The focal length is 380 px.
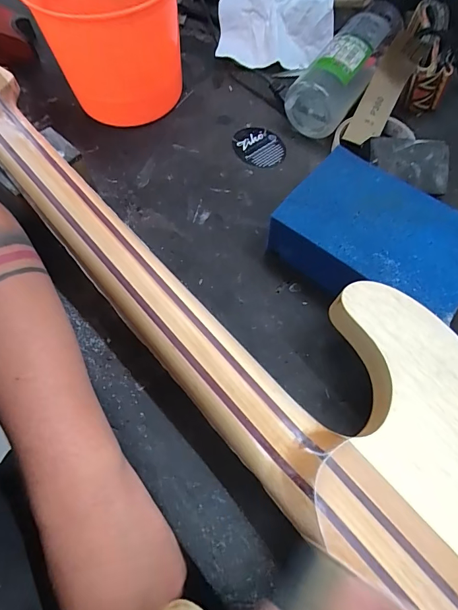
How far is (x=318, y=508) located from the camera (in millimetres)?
221

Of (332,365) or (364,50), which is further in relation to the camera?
(364,50)

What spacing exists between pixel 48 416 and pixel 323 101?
1.272 feet

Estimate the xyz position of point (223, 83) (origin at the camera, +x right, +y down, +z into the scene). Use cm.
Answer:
(-0.7, -27.5, 46.7)

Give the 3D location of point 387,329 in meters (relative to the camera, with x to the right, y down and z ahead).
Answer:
(0.111, 0.017, 0.265)

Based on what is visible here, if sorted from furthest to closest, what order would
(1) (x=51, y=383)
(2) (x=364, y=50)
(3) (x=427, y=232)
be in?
1. (2) (x=364, y=50)
2. (3) (x=427, y=232)
3. (1) (x=51, y=383)

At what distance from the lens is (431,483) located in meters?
0.230

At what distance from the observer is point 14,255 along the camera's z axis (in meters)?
0.298

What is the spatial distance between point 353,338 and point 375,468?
0.087 meters

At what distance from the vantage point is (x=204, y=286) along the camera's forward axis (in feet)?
1.166

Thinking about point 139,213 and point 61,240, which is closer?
point 61,240

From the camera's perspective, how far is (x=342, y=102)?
1.293 feet

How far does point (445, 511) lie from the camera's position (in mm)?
225

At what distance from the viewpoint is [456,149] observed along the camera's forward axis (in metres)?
0.404

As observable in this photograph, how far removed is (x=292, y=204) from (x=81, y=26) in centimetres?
24.4

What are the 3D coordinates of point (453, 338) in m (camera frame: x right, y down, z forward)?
(0.154, 0.023, 0.259)

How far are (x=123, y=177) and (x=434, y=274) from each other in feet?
1.050

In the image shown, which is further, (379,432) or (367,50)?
(367,50)

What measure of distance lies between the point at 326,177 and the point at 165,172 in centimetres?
17.9

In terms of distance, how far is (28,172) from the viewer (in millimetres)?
325

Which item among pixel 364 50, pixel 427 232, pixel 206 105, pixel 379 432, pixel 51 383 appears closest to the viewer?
pixel 379 432

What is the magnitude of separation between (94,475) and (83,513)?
22 mm

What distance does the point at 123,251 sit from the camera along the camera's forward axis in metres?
0.296
